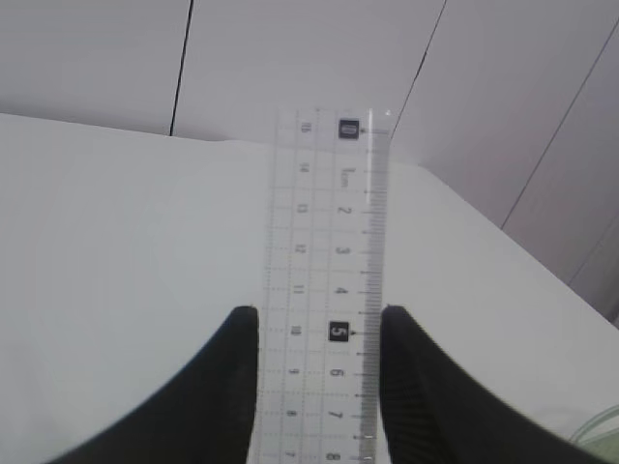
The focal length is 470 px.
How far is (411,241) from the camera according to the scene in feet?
2.131

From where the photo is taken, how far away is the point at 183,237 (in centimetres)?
50.4

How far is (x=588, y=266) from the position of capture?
1385 millimetres

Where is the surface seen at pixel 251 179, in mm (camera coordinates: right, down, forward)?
(-83, -52, 675)

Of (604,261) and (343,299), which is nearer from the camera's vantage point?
(343,299)

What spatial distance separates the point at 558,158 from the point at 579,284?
1.768ft

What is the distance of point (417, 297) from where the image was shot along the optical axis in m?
0.533

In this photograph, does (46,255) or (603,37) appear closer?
(46,255)

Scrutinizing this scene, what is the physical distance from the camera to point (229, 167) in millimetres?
685

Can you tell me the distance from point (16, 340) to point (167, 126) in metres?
0.463

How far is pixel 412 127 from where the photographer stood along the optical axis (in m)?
0.902

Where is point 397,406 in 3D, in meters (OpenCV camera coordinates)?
(0.018, 0.040, 0.100)

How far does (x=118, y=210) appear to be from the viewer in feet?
1.680

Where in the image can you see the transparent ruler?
(327, 252)

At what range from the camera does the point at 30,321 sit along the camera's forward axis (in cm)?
35.7

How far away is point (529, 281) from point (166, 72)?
588 mm

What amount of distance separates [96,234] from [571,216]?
1153 mm

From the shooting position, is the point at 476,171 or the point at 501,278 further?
the point at 476,171
